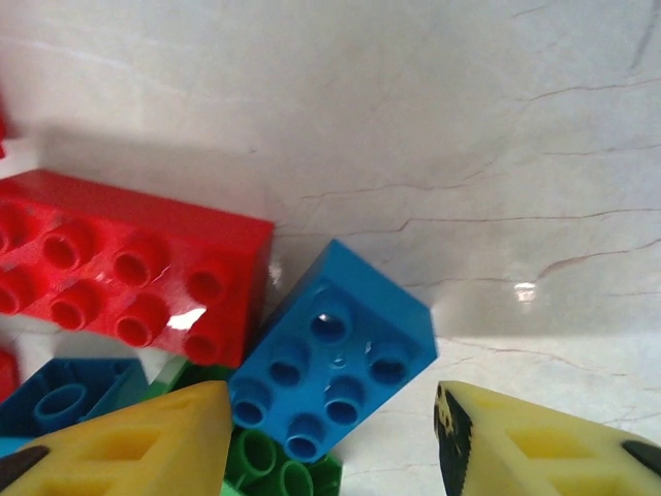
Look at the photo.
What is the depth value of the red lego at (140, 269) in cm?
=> 8.5 cm
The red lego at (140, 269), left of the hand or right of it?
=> left
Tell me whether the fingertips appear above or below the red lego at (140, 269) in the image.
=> below
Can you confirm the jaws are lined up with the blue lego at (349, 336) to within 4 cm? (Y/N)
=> Y
